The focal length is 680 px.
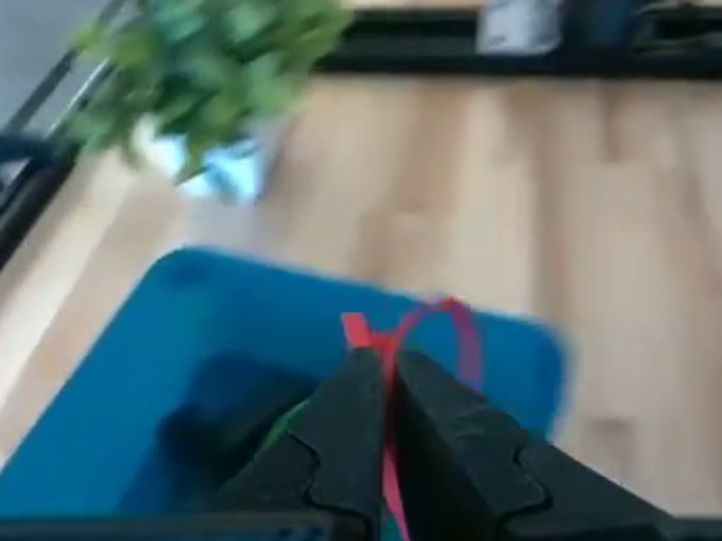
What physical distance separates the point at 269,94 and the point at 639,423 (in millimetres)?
236

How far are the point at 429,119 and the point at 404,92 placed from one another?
0.04m

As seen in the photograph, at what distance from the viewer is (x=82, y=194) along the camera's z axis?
0.45m

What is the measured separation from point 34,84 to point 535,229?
7.678ft

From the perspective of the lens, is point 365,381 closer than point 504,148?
Yes

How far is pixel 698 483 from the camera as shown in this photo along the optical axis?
28.8cm

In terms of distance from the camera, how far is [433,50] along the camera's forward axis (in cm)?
50.6

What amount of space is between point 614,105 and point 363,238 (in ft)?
0.68

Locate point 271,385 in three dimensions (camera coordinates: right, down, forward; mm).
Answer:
(-43, 54, 317)

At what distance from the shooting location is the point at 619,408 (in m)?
0.32

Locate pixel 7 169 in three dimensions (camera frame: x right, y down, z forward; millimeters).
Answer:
(-246, -70, 453)

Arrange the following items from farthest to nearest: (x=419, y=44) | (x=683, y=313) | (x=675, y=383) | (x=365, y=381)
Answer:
(x=419, y=44), (x=683, y=313), (x=675, y=383), (x=365, y=381)

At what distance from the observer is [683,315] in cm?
34.7

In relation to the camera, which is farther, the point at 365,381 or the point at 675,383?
the point at 675,383

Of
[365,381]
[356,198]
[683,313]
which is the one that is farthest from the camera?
[356,198]

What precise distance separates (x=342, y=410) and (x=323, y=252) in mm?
318

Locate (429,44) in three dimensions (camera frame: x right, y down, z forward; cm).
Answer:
(5.1, -17.2, 51.3)

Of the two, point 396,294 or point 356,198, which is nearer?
point 396,294

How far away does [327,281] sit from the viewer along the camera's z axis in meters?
0.29

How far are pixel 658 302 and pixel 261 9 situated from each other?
0.25 metres

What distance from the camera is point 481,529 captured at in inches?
2.50

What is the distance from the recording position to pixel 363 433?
0.07 meters

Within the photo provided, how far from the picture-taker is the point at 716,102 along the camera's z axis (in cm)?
46.1
